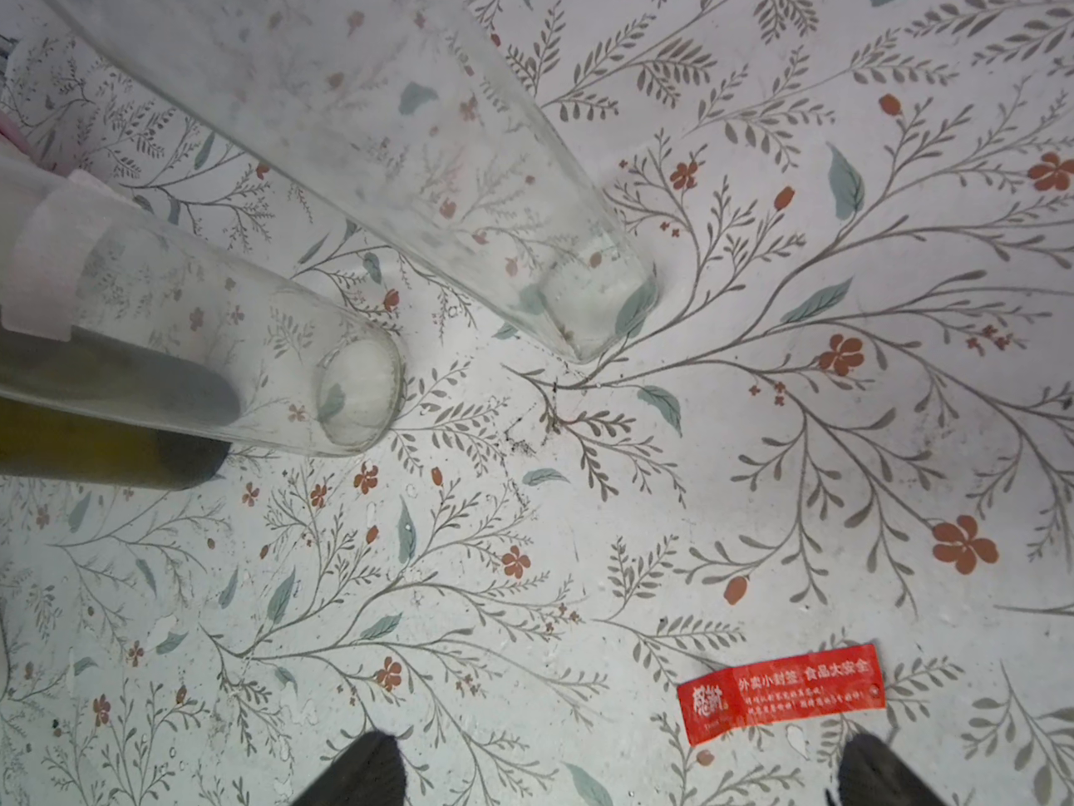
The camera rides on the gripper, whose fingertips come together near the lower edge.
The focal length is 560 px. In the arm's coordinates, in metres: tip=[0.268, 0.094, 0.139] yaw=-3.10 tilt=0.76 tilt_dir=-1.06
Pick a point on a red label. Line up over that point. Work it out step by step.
Red label: at (781, 692)
Going straight down, the gripper lands at: (759, 661)
Gap right in the picture ≈ 0.008 m
Gap up in the picture ≈ -0.010 m
Picture right, in the arm's axes = (cos(yaw), sin(yaw)) = (cos(-3.10), sin(-3.10)) = (-0.999, -0.042)
Picture up, in the arm's axes = (-sin(yaw), cos(yaw)) = (0.042, -0.999)
Move = gap right * picture right + gap up * picture up = 0.008 * (-0.999, -0.042) + (-0.010) * (0.042, -0.999) = (-0.008, 0.010) m
Target = tip + move = (0.268, 0.094) + (-0.008, 0.010) = (0.260, 0.104) m
Length of the move = sqrt((-0.008)^2 + 0.010^2) = 0.013 m
Lined up already (within 0.02 m)? 0.013 < 0.02, so yes
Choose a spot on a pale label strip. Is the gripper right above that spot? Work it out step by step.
Pale label strip: at (39, 257)
Going straight down, the gripper lands at: (759, 661)
Gap right in the picture ≈ -0.191 m
Gap up in the picture ≈ 0.118 m
Picture right, in the arm's axes = (cos(yaw), sin(yaw)) = (cos(-3.10), sin(-3.10)) = (-0.999, -0.042)
Picture up, in the arm's axes = (-sin(yaw), cos(yaw)) = (0.042, -0.999)
Move = gap right * picture right + gap up * picture up = -0.191 * (-0.999, -0.042) + 0.118 * (0.042, -0.999) = (0.196, -0.110) m
Target = tip + move = (0.268, 0.094) + (0.196, -0.110) = (0.464, -0.016) m
Length of the move = sqrt(0.196^2 + (-0.110)^2) = 0.225 m
Lined up (within 0.02 m)? 0.225 >= 0.02, so no
